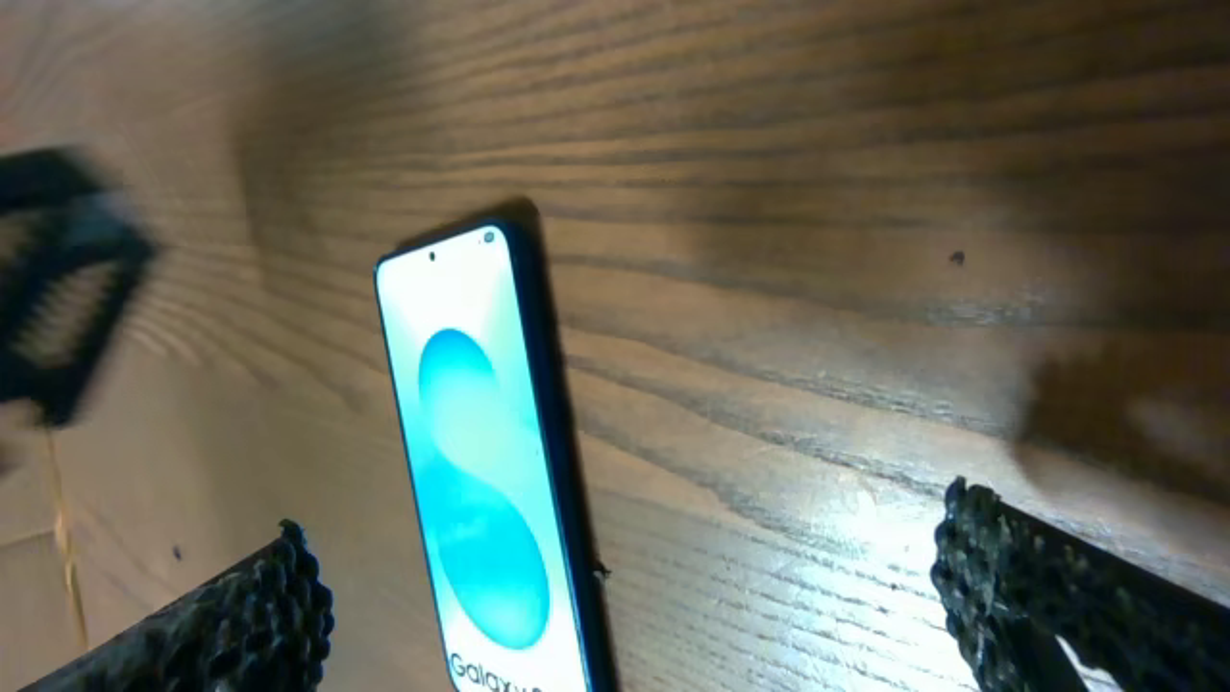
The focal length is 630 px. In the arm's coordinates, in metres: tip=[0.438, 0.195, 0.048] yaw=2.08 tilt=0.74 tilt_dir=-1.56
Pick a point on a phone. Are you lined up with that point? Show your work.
Phone: at (464, 295)
Spot straight below the gripper: (767, 480)
Gap right in the picture ≈ -0.090 m
Gap up in the picture ≈ 0.039 m
Picture right, in the arm's axes = (cos(yaw), sin(yaw)) = (cos(2.08), sin(2.08)) = (-0.487, 0.873)
Picture up, in the arm's axes = (-sin(yaw), cos(yaw)) = (-0.873, -0.487)
Move = gap right × picture right + gap up × picture up = -0.090 × (-0.487, 0.873) + 0.039 × (-0.873, -0.487) = (0.010, -0.098) m
Goal = tip + move = (0.438, 0.195) + (0.010, -0.098) = (0.448, 0.097) m
Length of the move = √(0.010² + (-0.098)²) = 0.099 m
Lined up (within 0.02 m)? 0.099 ≥ 0.02, so no
